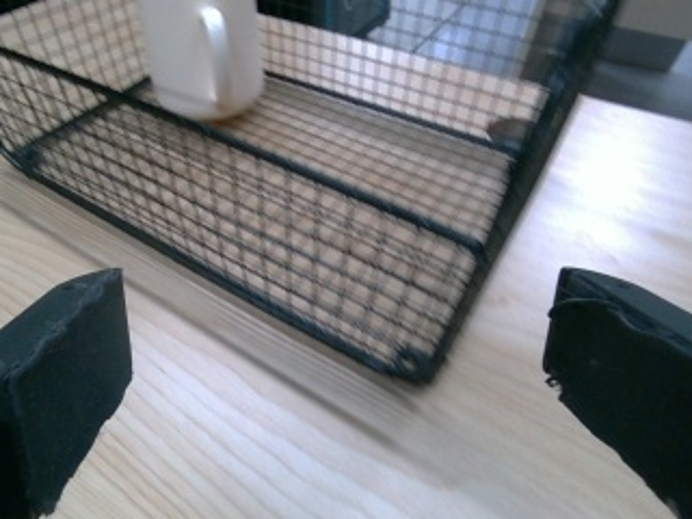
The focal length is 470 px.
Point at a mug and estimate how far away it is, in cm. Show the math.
Position in the image: (202, 55)
Edges: (148, 60), (262, 60)
Size in pixels = 262 - 148 = 114 px
Actual size ≈ 7.9 cm
Distance = focal length · actual size / size in pixels = 470 · 7.9 / 114 = 32.6 cm
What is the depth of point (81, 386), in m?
0.072
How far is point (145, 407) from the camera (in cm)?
21.5
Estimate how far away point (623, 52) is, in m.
1.782
